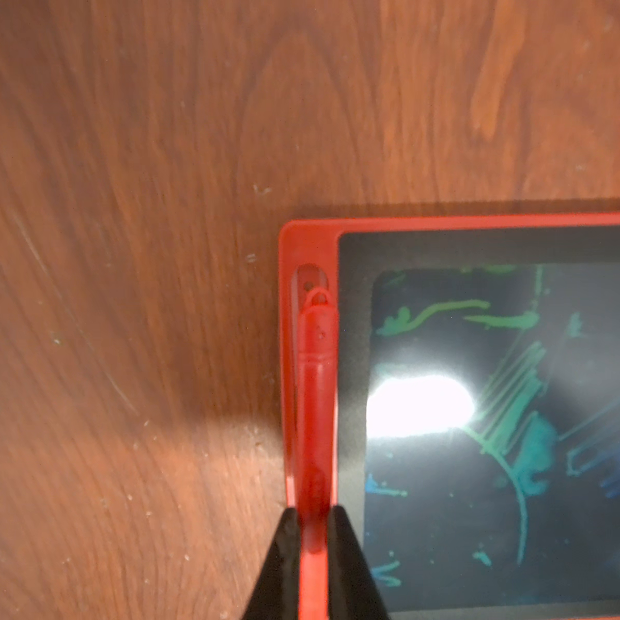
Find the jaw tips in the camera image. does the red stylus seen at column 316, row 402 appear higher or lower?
In the camera image, the red stylus seen at column 316, row 402 appears higher than the jaw tips.

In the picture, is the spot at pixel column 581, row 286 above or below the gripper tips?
The spot at pixel column 581, row 286 appears above the gripper tips in the picture.

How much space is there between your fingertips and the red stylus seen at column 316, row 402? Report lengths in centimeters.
Looks like 3.5 centimeters.

